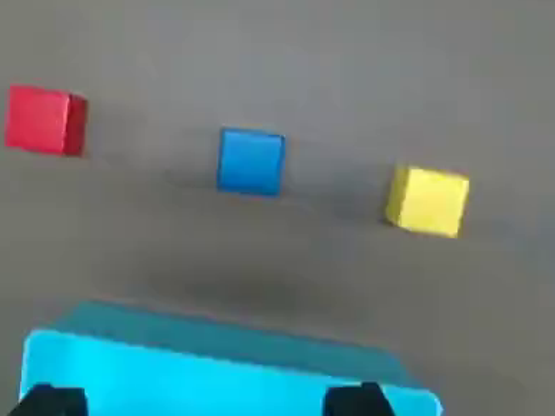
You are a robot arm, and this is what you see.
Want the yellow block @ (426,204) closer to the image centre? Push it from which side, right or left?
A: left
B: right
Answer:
B
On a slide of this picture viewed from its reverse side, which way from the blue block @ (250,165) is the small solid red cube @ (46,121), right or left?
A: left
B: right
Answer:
B
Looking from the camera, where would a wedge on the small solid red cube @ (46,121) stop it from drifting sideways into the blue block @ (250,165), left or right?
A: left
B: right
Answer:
B
